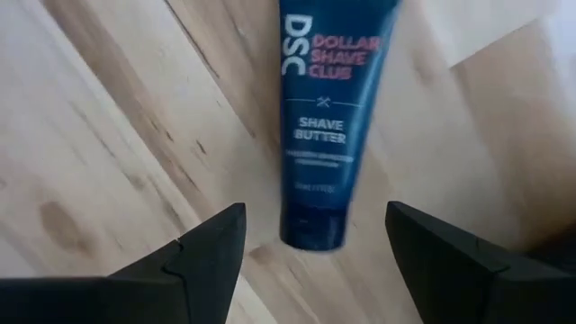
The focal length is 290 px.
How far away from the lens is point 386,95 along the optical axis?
12.9cm

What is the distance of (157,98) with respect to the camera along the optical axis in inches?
5.14

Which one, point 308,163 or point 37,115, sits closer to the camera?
point 308,163

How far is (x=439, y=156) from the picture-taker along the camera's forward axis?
13.5 centimetres

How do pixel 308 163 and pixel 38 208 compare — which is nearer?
pixel 308 163

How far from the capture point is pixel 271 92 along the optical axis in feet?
0.42

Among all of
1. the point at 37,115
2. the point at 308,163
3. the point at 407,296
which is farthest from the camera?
the point at 407,296

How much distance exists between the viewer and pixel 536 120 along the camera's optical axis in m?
0.13

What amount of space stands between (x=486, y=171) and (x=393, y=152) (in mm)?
46

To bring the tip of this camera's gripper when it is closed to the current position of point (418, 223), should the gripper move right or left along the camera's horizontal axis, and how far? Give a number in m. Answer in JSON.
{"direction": "right", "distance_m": 0.026}

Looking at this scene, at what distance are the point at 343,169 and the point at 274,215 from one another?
1.90 inches

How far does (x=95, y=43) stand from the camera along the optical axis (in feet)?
0.41

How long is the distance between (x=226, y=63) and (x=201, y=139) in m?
0.04

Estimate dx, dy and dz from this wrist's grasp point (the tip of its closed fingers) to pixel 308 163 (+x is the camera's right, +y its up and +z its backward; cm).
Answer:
(-0.5, 1.8, -0.4)

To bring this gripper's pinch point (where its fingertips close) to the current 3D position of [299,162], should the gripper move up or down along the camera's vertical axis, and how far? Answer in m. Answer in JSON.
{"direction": "up", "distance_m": 0.018}

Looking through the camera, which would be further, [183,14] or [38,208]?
[38,208]

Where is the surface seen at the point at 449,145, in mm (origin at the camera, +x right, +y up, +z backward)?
(72, 8, -134)

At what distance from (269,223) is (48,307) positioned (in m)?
0.11

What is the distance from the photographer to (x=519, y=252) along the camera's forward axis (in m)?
0.15

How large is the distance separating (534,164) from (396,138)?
0.220 feet

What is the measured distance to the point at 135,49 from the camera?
0.411 ft

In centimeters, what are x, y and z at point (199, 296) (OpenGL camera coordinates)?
(-2.1, -3.0, -6.5)

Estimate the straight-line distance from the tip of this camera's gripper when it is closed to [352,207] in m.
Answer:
0.04

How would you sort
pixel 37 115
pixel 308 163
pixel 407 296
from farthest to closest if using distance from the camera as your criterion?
1. pixel 407 296
2. pixel 37 115
3. pixel 308 163

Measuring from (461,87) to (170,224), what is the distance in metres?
0.15

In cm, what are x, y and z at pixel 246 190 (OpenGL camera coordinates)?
(-2.3, -1.4, -14.1)

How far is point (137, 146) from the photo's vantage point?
0.448 ft
